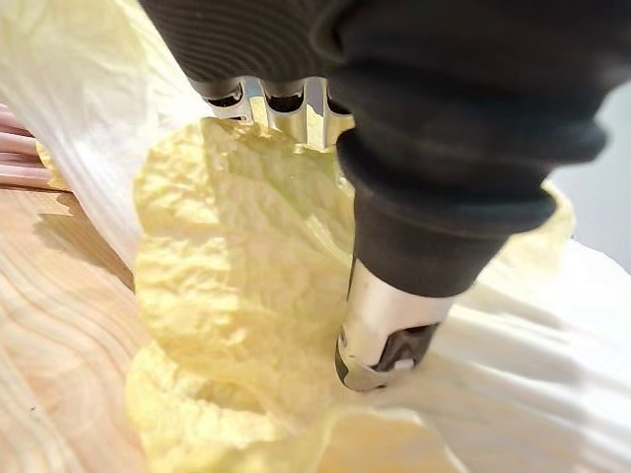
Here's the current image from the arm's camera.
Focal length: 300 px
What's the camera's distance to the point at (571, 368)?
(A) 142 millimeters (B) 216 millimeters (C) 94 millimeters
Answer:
A
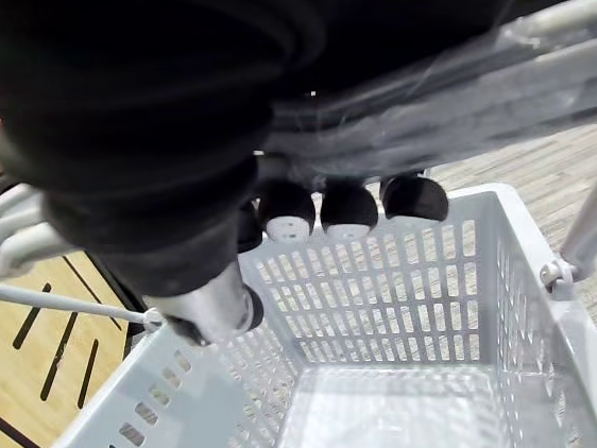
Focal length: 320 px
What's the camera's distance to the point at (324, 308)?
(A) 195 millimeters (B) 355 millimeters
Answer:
B
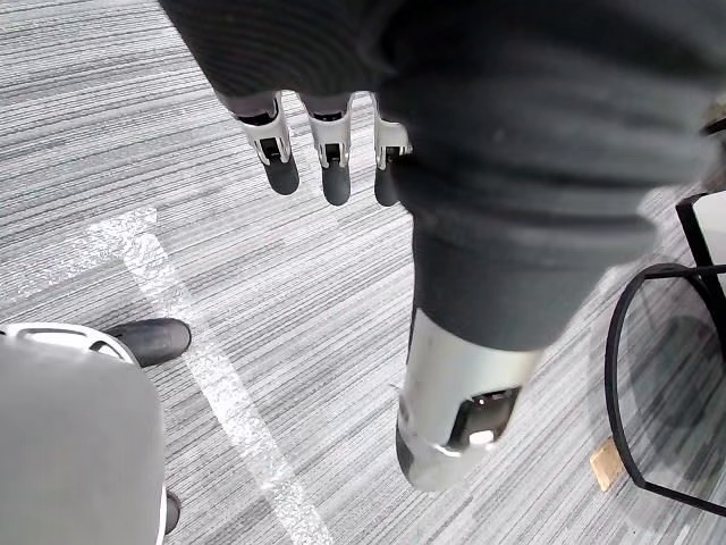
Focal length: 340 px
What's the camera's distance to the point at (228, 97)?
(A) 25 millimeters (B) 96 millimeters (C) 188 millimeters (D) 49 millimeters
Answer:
B
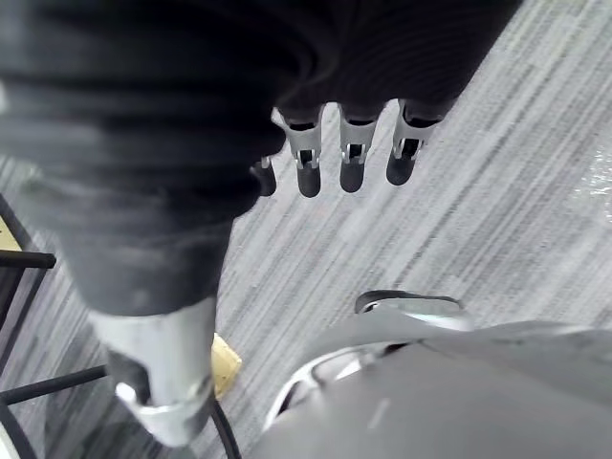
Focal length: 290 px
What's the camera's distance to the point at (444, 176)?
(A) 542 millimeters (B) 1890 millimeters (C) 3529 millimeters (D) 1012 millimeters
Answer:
A
